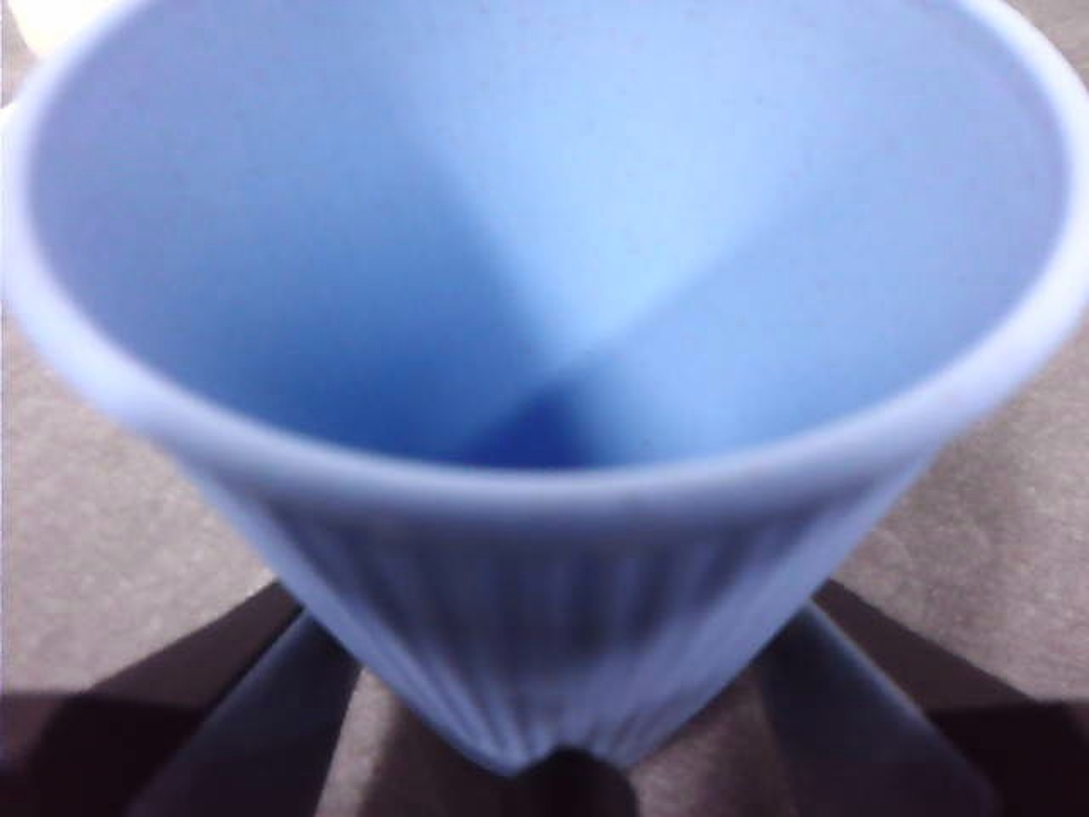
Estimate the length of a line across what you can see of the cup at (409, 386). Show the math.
Real size ≈ 5.6 cm
Opposite edges: (75, 386), (1020, 386)
Apparent size = 1020 - 75 = 945 px
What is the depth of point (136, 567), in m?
0.15
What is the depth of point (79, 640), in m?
0.14
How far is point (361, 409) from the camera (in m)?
0.11
